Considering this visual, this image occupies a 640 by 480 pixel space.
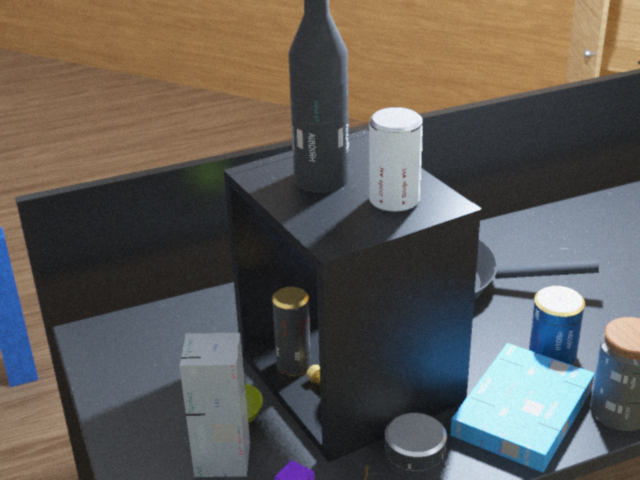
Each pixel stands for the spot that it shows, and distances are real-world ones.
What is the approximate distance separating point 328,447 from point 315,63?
51.9cm

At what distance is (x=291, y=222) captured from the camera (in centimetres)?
124.9

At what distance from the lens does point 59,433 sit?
8.241 feet

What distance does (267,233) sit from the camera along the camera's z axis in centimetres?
144.3

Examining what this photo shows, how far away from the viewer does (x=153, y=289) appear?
178.1 cm

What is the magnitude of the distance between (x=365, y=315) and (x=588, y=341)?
1.602ft

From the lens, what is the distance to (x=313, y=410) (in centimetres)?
141.1

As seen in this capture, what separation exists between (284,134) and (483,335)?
8.110 ft

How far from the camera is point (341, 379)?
4.198ft

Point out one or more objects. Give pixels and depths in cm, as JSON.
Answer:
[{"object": "box", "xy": [215, 404], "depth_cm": 125.7}]

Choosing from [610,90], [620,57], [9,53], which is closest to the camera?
[610,90]

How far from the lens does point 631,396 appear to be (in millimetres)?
1340

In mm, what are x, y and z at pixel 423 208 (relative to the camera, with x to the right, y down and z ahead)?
(136, -41, 1270)

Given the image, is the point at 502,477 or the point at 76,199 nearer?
the point at 502,477

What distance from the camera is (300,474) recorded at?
1.28 meters

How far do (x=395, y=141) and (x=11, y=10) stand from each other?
12.923 feet

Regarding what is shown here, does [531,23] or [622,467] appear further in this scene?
[531,23]

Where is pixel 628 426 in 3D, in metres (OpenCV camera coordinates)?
(0.436, 0.264, 1.370)
